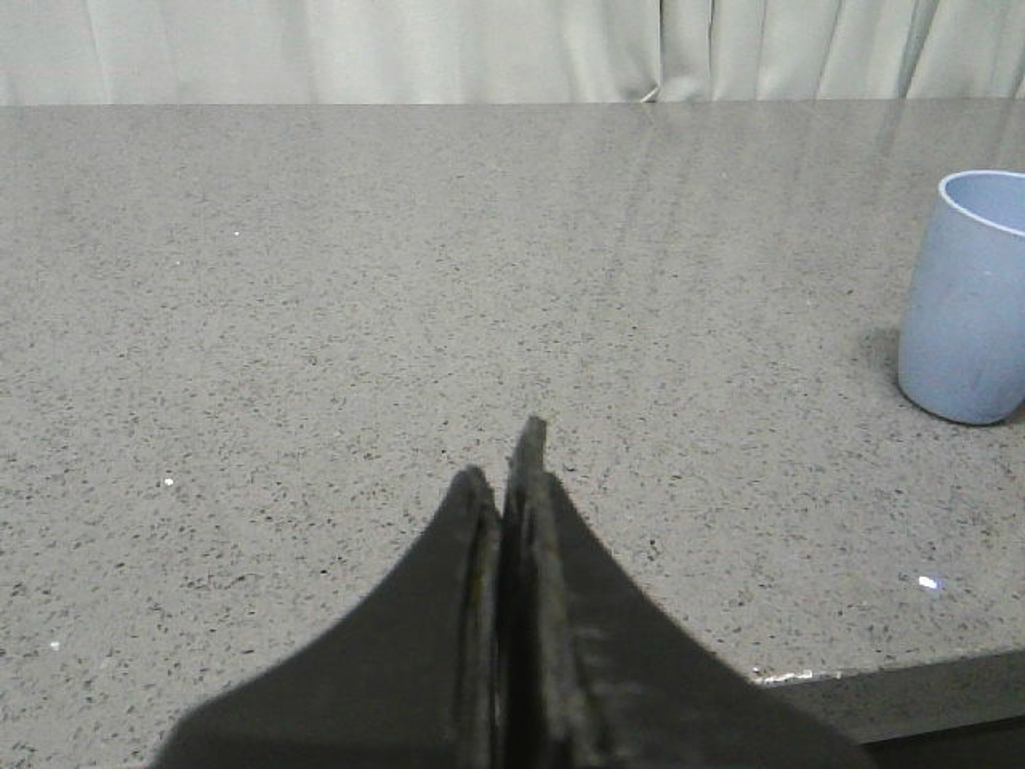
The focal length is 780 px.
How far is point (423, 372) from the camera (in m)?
0.407
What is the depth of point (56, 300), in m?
0.449
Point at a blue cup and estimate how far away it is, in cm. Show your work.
Position in the image: (963, 335)
Edge pixels: (961, 173), (961, 422)
Size in pixels = 422 - 173 = 249 px
True size ~ 11.8 cm
Distance = focal length * true size / size in pixels = 780 * 11.8 / 249 = 37.0 cm
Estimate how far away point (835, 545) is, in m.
0.320
